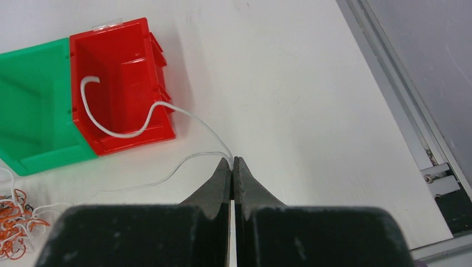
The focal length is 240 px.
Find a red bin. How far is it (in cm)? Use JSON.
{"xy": [115, 52], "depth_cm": 39.2}
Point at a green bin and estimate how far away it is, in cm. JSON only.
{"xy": [43, 143], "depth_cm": 39.3}
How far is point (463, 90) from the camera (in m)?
0.34
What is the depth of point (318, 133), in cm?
36.5
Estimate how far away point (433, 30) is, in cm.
35.1
